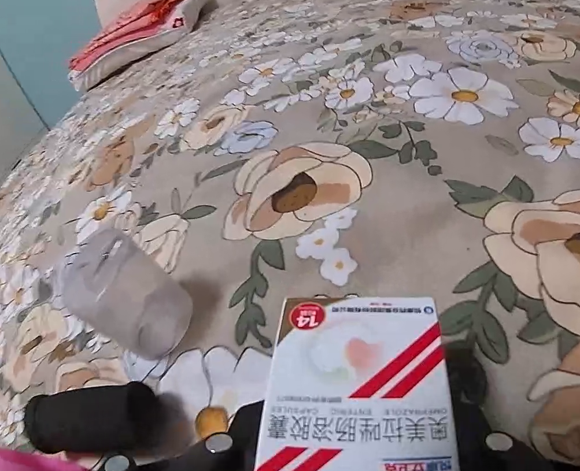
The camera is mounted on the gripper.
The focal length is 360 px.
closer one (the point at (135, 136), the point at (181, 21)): the point at (135, 136)
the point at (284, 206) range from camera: 20.2 cm
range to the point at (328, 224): 18.1 cm
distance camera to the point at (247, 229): 20.1 cm
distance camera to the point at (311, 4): 73.0 cm
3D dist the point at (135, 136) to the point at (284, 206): 33.5 cm
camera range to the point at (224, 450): 6.9 cm
